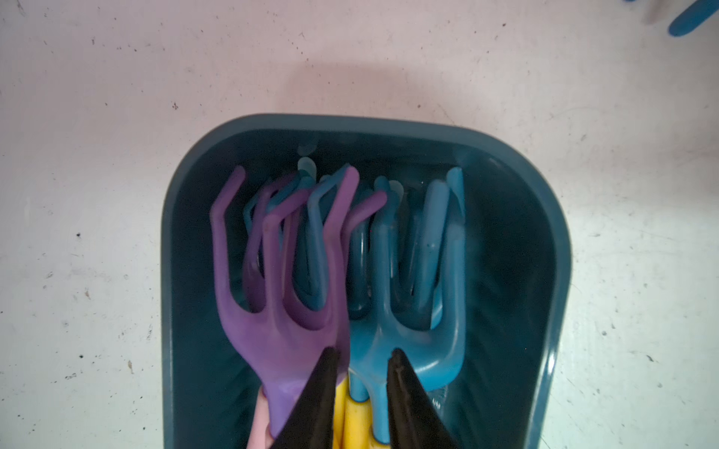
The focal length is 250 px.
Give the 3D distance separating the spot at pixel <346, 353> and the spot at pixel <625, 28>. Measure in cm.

~20.8 cm

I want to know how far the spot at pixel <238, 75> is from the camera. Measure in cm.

~16.1 cm

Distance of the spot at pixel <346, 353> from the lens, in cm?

~10.3 cm

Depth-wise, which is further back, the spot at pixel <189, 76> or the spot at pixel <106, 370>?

the spot at pixel <106, 370>

